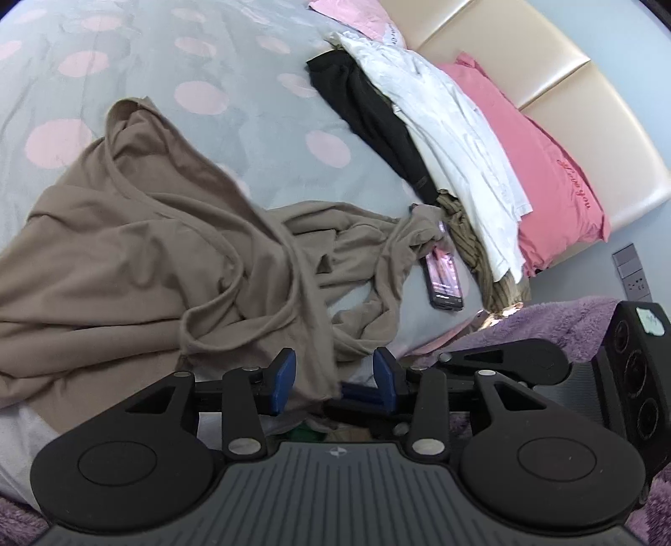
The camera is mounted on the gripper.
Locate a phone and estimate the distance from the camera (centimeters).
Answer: (444, 277), 41.9 centimeters
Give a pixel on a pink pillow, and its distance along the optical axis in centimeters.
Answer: (544, 168), 62.2 centimeters
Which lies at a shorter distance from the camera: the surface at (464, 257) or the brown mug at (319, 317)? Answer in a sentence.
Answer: This image doesn't seem to have a brown mug in it.
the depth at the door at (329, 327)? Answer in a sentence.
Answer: I don't see a door.
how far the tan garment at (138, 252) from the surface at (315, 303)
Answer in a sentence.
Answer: It comes to 12.5 centimeters.
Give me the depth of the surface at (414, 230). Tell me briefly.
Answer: About 35.8 centimeters.
